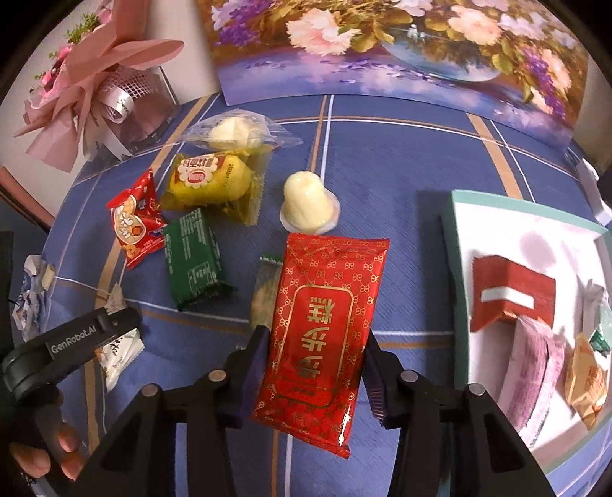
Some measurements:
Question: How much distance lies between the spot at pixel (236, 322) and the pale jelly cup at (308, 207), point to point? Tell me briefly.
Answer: I get 0.094 m.

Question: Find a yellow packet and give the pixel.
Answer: (210, 184)

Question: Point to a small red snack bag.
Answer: (134, 221)

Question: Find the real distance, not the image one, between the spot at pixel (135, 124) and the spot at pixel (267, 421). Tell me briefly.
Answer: 0.417 m or so.

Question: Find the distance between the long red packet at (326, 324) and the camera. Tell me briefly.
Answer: I'd estimate 0.103 m.

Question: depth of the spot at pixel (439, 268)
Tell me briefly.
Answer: 0.152 m or so.

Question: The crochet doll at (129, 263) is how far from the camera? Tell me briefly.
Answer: This image doesn't seem to have a crochet doll in it.

